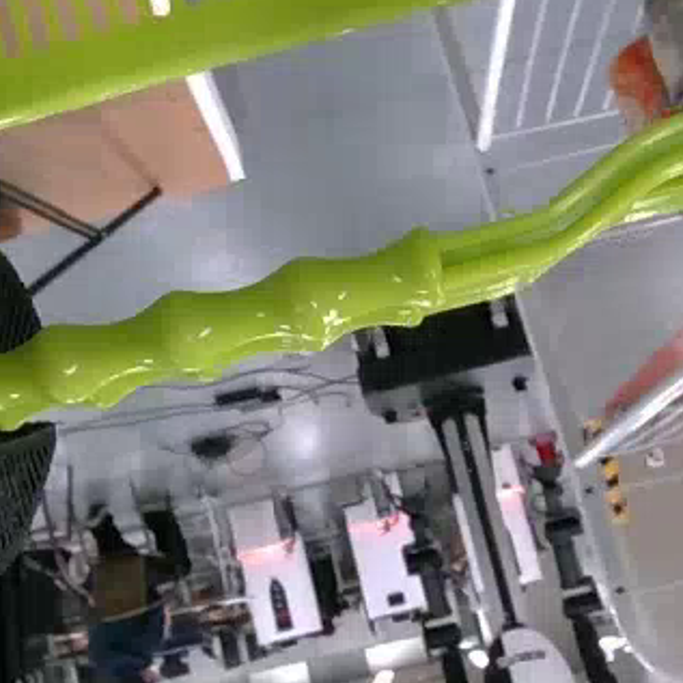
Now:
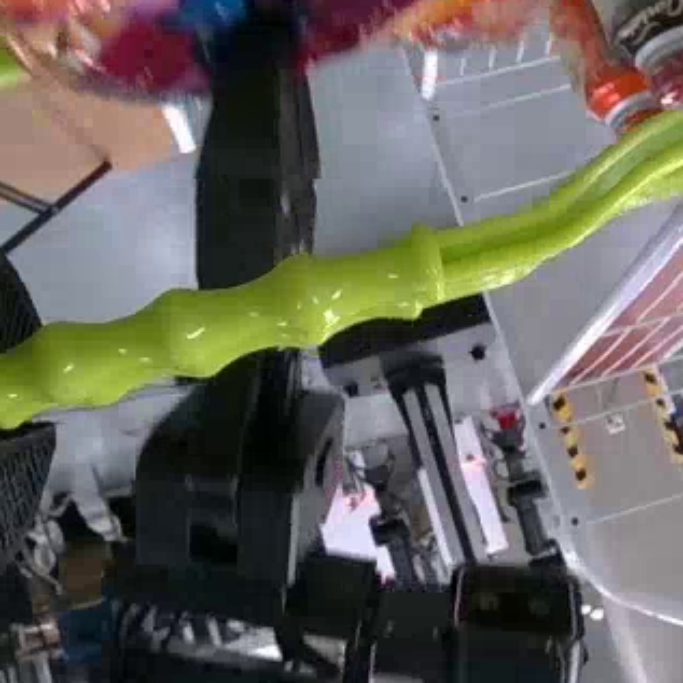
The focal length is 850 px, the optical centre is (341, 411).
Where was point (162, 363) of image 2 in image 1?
moved
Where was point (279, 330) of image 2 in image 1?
moved
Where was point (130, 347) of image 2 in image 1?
moved
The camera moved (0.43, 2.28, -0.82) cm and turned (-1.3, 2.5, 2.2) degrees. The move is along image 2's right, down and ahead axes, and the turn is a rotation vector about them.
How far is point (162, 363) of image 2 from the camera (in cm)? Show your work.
In image 1: it moved, so can't triangulate
Depth ≈ 14.0 cm
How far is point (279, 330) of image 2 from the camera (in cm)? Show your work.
In image 1: it moved, so can't triangulate
Depth ≈ 14.0 cm
